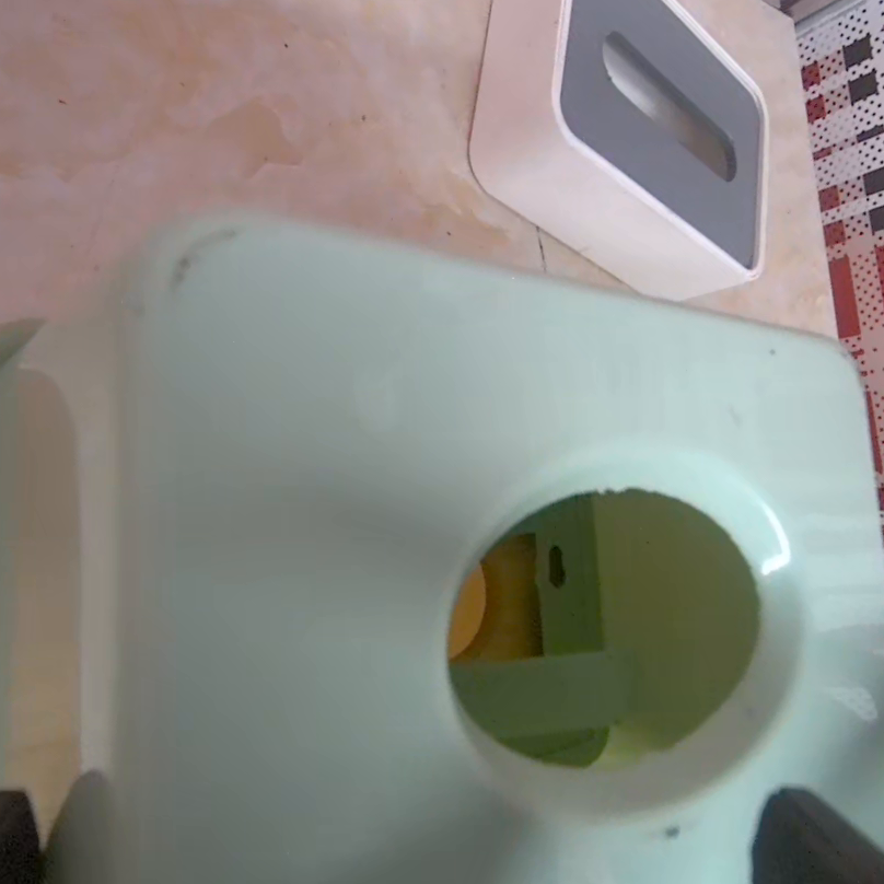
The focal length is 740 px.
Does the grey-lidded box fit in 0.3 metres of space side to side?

Yes

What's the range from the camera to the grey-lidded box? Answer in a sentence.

The distance from the camera to the grey-lidded box is 0.387 metres.

